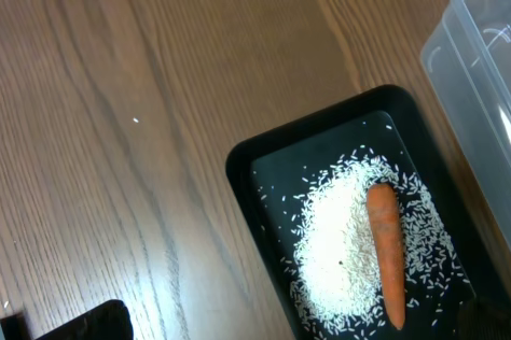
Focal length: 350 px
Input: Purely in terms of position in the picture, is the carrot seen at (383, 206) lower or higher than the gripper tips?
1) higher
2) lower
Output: 1) higher
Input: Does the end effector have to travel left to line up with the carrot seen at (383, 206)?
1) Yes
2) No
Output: 2) No
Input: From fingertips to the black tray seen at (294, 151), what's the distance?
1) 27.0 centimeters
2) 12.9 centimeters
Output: 1) 27.0 centimeters
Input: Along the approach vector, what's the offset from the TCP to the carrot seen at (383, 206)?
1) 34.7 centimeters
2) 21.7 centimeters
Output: 2) 21.7 centimeters
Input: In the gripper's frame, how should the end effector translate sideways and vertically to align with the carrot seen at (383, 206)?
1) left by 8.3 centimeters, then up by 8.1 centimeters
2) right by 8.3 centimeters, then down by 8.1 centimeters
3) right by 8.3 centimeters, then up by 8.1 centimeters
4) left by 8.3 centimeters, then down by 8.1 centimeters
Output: 2) right by 8.3 centimeters, then down by 8.1 centimeters
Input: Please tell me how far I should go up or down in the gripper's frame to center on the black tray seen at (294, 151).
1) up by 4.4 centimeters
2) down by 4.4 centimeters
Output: 2) down by 4.4 centimeters
